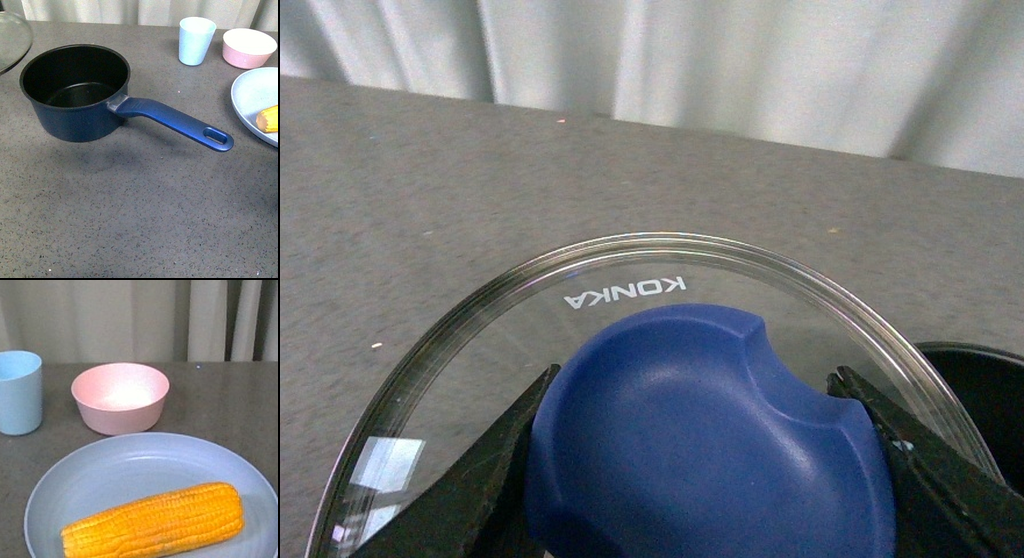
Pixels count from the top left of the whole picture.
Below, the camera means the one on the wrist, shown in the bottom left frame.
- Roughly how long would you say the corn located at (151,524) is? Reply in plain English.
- around 15.0 centimetres
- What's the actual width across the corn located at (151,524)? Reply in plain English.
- 5.0 centimetres or so.
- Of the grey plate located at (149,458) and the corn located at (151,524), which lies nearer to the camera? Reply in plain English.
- Going with the corn.
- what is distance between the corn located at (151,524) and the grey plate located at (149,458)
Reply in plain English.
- Close to 13.6 centimetres.
